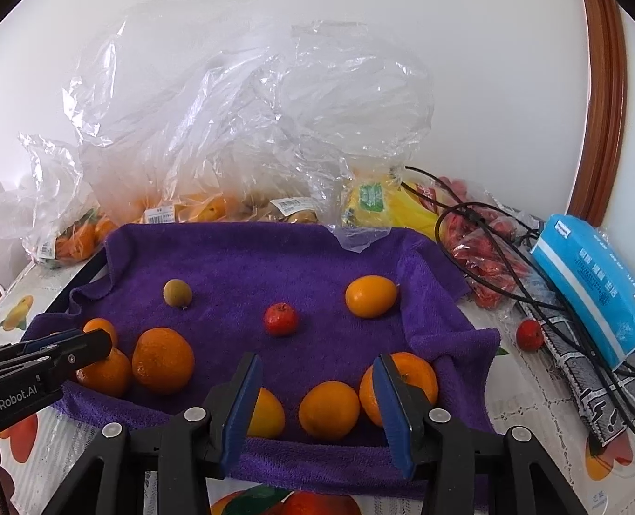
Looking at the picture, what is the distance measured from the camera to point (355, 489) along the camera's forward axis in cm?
10.7

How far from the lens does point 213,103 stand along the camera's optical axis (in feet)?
0.67

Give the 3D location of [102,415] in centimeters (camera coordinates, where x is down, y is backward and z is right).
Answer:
(8.8, -11.3, -12.7)

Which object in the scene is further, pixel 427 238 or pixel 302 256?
pixel 302 256

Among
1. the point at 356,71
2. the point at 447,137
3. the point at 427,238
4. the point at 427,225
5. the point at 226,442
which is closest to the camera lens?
the point at 226,442

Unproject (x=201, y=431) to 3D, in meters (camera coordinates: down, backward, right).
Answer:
(0.049, -0.066, -0.033)

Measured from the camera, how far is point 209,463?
2.22 inches

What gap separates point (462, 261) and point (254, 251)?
0.20 meters

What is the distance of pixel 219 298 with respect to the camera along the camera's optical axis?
23.5cm

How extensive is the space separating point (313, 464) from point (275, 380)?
0.07 meters

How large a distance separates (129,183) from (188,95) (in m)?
0.12

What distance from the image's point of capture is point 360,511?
0.337 ft

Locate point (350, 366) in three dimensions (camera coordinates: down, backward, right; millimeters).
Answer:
(72, -180, 22)

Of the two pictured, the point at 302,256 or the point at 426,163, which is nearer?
the point at 302,256

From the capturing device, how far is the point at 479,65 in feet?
0.94

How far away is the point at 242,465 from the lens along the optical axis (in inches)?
4.23

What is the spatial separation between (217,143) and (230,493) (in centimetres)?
27.2

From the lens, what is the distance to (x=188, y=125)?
22.1cm

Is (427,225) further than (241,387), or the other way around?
(427,225)

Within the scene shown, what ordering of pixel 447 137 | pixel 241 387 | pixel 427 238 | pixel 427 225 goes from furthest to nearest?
pixel 447 137 > pixel 427 225 > pixel 427 238 > pixel 241 387

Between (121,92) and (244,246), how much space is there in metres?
0.20

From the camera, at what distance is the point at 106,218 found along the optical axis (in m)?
0.32

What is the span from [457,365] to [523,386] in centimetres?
7.8
